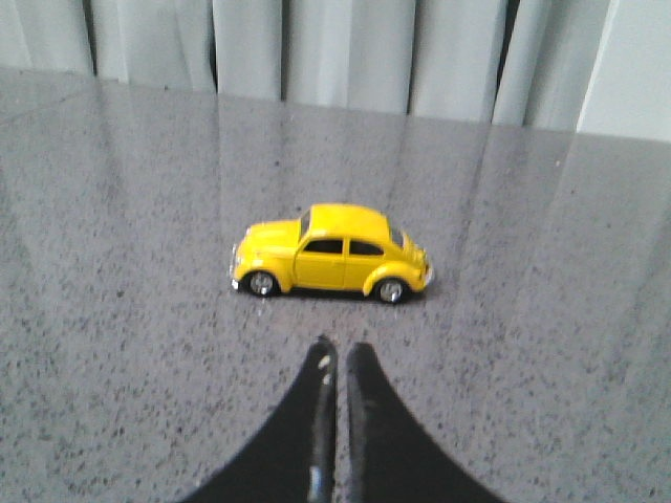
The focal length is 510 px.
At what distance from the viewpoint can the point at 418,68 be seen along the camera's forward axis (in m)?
0.60

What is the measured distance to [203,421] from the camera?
0.656 ft

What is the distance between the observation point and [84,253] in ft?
0.98

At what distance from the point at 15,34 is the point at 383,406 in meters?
0.77

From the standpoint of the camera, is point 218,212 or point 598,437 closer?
point 598,437

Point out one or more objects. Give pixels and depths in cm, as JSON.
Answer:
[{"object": "beetle", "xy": [330, 253], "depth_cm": 26.7}]

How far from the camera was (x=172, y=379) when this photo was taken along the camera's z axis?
0.715 feet

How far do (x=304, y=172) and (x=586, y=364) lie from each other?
0.879 feet

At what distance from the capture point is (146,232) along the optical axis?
32.6 centimetres

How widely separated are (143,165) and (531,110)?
43.7 centimetres

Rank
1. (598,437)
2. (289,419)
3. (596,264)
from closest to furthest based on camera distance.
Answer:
(289,419) < (598,437) < (596,264)

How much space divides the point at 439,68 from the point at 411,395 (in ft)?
1.53

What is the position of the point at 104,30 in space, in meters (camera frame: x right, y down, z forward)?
(-0.297, -0.265, 0.654)

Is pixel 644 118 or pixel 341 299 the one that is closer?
pixel 341 299

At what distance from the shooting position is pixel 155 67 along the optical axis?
0.64m

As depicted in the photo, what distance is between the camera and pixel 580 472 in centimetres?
19.2

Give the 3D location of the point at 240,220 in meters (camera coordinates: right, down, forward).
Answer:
(-0.067, -0.014, 0.350)

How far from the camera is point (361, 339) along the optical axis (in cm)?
25.0
